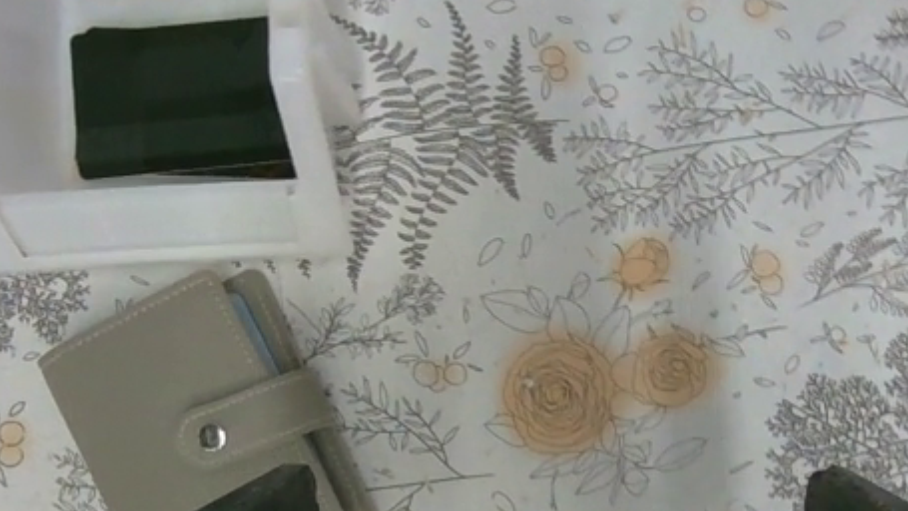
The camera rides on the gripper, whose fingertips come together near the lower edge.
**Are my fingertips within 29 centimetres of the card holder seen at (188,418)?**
yep

